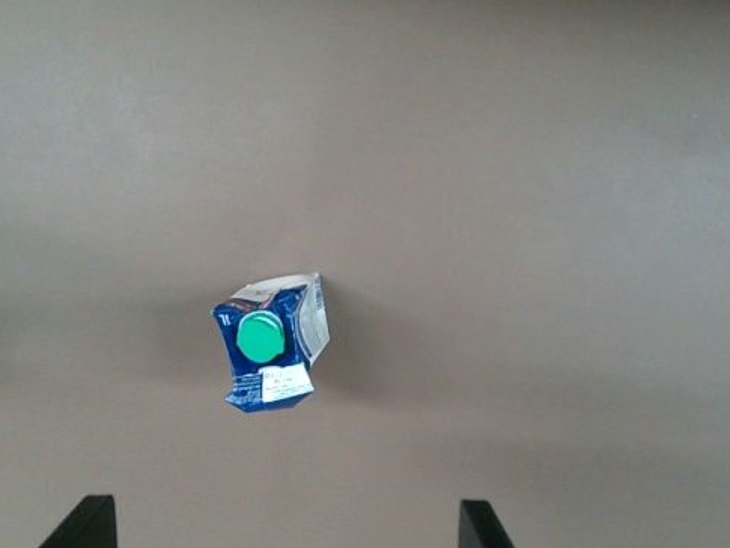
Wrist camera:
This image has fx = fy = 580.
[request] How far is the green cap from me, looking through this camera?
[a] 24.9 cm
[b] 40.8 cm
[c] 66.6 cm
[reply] b
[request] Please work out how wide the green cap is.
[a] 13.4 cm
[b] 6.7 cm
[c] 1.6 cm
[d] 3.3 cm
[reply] d
